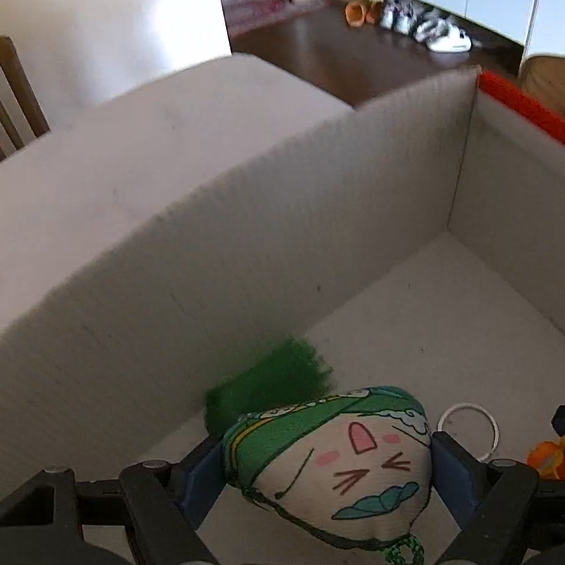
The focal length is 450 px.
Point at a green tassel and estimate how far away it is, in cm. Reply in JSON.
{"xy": [291, 376], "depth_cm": 20.1}
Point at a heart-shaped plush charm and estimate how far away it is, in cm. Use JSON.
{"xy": [341, 465], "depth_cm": 12.0}
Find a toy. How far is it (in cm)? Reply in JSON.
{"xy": [560, 460], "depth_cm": 13.8}
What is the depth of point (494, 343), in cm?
21.3
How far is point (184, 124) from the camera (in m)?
0.318
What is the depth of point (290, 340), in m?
0.213
